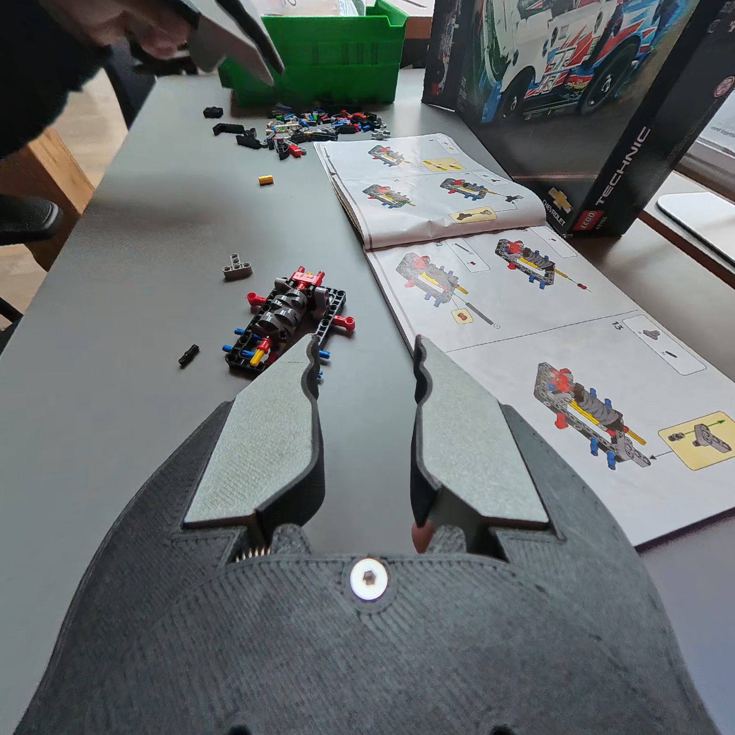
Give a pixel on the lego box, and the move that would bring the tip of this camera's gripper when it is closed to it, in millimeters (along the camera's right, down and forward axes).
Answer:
[577, 99], offset (192, -231, 129)

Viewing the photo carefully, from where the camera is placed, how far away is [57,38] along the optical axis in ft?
0.90

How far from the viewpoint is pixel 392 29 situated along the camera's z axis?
1.519 ft

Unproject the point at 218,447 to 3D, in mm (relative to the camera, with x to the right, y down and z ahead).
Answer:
(-38, 20, 78)

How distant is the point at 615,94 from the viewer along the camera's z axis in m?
0.24

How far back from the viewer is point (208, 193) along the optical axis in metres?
0.35

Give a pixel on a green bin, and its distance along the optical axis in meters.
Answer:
[334, 55], 0.476 meters

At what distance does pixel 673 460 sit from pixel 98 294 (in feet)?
1.35

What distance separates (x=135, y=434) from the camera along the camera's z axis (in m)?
0.18

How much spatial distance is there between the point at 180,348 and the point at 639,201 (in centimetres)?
41.3

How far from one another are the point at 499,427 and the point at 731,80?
0.34m

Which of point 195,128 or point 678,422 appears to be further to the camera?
point 195,128

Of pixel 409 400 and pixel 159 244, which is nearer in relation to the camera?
pixel 409 400

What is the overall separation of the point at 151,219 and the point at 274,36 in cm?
36.4

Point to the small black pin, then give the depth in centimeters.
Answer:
(188, 355), 20.9 centimeters

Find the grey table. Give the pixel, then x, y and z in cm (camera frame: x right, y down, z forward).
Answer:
[139, 238], at (-21.8, -12.3, 29.5)

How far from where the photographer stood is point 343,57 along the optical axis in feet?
1.57

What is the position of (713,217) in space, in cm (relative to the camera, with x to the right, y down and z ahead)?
(37.1, -16.1, 33.1)

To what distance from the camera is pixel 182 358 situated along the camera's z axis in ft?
0.68

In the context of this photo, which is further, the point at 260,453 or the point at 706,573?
the point at 706,573

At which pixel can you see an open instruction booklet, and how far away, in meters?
[517,310], 0.242 meters

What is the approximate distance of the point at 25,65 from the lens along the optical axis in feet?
0.90
